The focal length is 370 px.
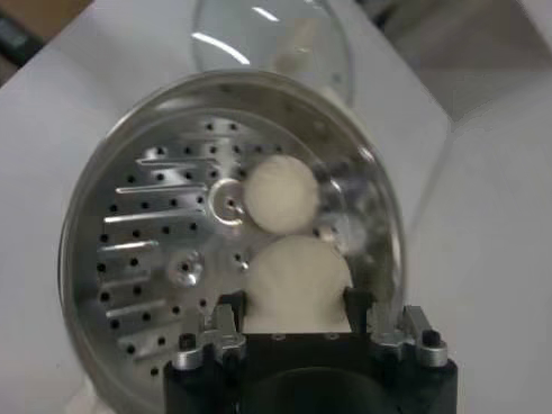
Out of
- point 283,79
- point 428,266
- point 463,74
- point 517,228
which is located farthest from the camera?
point 463,74

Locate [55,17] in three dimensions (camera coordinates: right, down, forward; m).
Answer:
(-0.639, -0.549, 1.087)

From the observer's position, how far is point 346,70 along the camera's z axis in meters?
0.653

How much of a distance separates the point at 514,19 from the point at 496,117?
33.3 cm

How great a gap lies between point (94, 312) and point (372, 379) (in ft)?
0.750

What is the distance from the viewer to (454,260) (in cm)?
57.3

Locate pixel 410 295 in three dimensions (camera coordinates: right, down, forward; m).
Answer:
(0.219, 0.143, 0.598)

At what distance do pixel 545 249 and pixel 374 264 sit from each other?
26.1cm

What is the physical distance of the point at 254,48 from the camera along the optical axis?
56.9 centimetres

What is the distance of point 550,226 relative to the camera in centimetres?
48.6

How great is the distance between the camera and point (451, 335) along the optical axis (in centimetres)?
50.1

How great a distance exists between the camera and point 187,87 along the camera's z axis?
276 mm

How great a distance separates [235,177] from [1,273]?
0.874 ft

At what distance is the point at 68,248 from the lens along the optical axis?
229 mm

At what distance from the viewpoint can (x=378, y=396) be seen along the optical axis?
128mm

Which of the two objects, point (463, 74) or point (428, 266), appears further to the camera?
point (463, 74)

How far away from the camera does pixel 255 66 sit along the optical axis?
1.858 ft

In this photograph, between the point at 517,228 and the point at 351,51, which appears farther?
the point at 351,51

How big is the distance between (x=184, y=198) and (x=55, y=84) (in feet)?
0.795

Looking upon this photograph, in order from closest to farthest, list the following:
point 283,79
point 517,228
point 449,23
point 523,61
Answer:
point 283,79 < point 517,228 < point 523,61 < point 449,23

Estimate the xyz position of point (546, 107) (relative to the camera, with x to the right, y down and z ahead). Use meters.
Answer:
(0.455, -0.167, 0.617)

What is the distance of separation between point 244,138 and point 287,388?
10.80 inches
